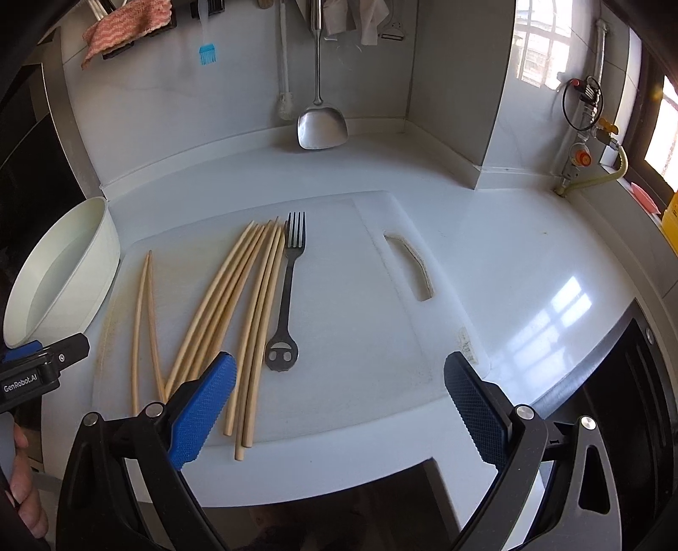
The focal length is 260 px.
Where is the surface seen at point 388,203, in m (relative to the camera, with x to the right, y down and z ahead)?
(0.063, -0.113, 0.324)

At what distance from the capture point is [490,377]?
0.637 feet

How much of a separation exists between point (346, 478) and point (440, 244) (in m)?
0.263

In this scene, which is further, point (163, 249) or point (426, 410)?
point (163, 249)

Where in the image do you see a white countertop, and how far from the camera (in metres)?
(487,221), 0.331 metres

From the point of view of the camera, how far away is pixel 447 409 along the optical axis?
17.7 cm

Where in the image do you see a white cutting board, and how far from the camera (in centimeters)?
(360, 305), 23.0 centimeters

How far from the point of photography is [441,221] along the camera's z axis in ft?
1.057

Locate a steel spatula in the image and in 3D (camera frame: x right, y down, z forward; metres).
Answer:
(320, 121), at (-0.037, -0.304, 0.400)

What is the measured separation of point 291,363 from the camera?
0.196 m

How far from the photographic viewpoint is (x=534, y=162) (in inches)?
14.82

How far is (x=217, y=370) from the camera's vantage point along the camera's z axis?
0.303 feet

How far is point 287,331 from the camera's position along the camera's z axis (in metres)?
0.212

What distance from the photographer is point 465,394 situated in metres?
0.085

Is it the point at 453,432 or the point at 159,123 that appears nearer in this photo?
the point at 453,432

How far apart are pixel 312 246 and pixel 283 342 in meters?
0.111

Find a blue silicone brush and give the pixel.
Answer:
(208,54)

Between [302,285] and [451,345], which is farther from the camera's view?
[302,285]

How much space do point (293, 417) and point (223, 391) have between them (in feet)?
0.303

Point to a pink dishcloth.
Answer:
[126,25]

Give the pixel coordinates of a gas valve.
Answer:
(581, 156)

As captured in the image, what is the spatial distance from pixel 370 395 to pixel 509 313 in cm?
17.4

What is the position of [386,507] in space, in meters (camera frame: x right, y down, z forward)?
(0.034, 0.161, 0.140)
